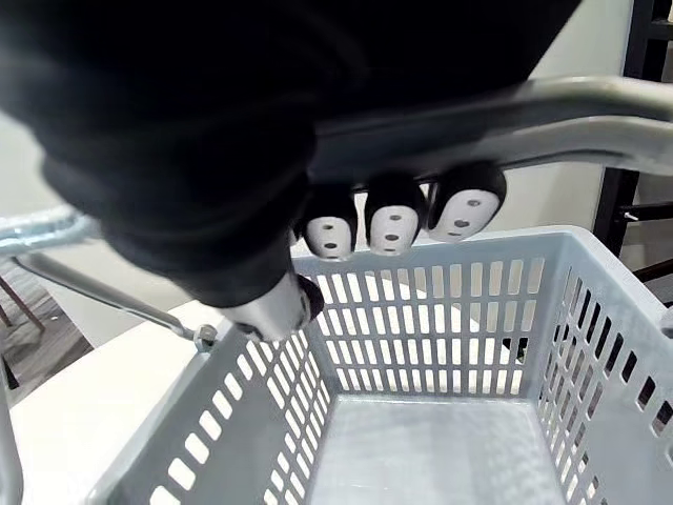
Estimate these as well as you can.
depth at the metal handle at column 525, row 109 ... 6.3 centimetres.
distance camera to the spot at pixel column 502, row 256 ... 24.7 centimetres.
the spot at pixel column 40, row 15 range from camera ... 3.7 centimetres.
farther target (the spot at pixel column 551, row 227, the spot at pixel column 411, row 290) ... The spot at pixel column 411, row 290.
